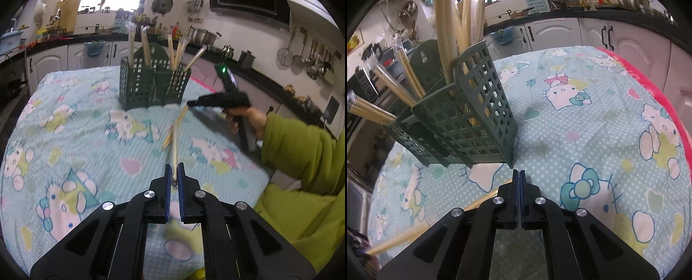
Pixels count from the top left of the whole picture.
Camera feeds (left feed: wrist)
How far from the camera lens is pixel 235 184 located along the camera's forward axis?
0.696 feet

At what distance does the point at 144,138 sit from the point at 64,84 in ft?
1.310

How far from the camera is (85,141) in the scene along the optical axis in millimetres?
199

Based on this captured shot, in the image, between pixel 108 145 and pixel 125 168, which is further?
pixel 108 145

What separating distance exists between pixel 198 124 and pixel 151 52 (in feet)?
0.756

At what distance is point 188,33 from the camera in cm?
123.2

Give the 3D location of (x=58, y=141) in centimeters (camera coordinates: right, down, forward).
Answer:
(-20.8, 0.8, 17.6)

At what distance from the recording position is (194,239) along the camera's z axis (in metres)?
0.131

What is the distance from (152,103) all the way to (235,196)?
0.943 feet

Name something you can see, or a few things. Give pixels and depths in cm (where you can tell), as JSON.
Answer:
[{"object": "dark green slotted utensil holder", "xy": [151, 84], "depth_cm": 29.1}, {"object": "green sleeve", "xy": [301, 164]}, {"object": "light blue cartoon-cat cloth", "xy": [75, 129], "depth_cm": 21.1}]

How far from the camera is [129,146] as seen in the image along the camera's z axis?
22.1 centimetres

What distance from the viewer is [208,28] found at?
3.635 ft

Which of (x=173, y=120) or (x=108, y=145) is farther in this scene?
(x=173, y=120)

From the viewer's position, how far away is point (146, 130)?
0.866 feet

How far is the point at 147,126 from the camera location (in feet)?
0.894

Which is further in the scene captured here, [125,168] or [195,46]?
[195,46]

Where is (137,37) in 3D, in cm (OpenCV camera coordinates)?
(-32.5, -92.3, 94.3)

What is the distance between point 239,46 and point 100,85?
1263mm
